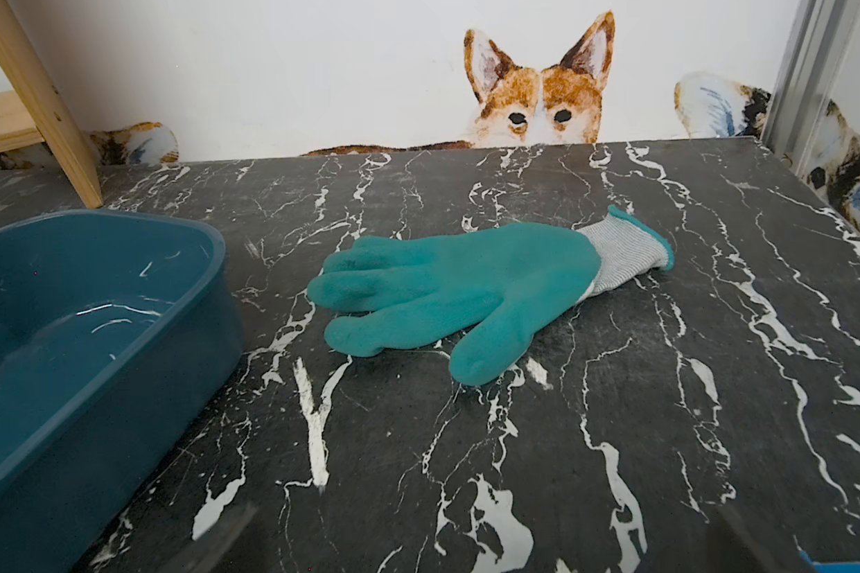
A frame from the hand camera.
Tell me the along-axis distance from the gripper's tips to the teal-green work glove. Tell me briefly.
Still 18.4 cm.
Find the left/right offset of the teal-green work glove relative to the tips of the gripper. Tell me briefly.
Probably 1.0 cm to the left.
